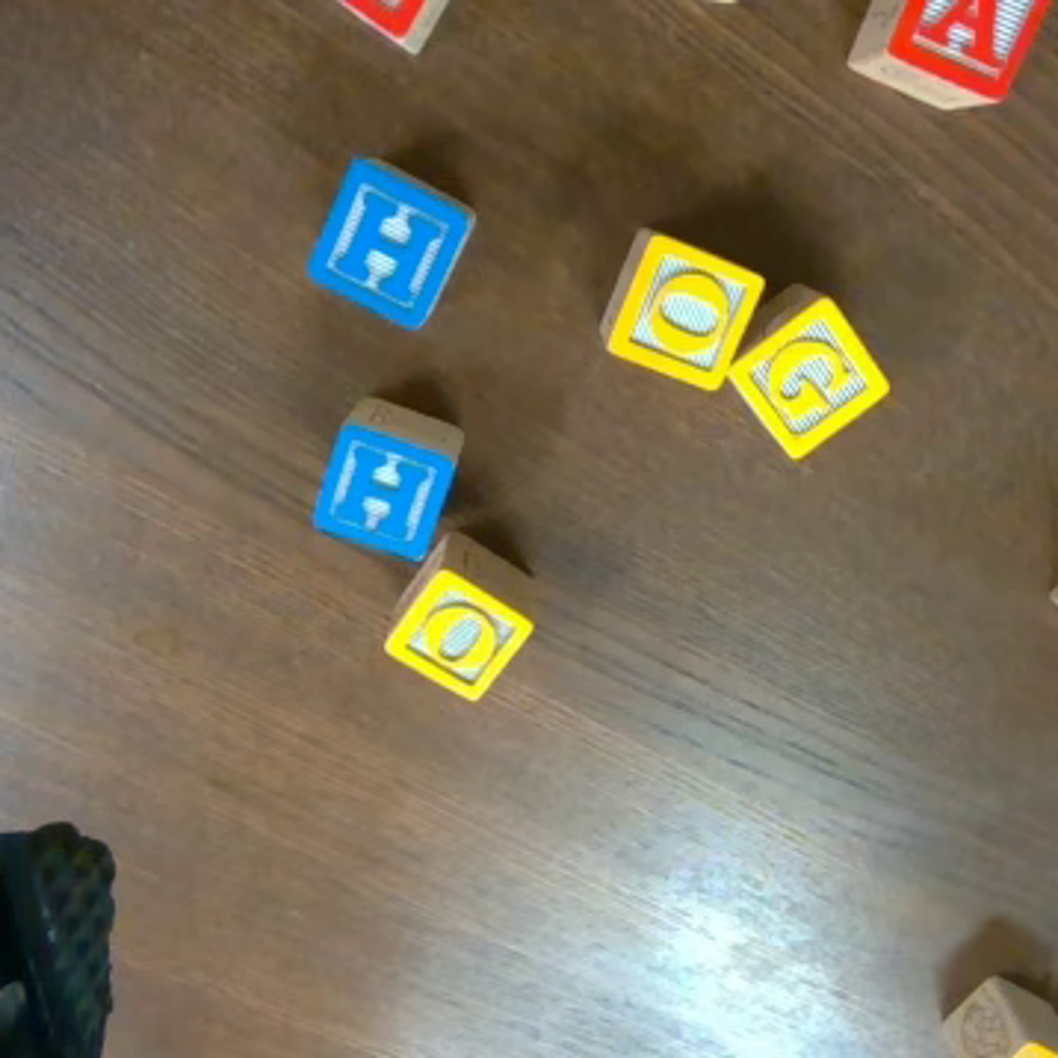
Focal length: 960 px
**Tell me if the blue block at pixel (x=388, y=474) would slide into a 60 mm opening without touching the sides.
(a) Yes
(b) No**
a

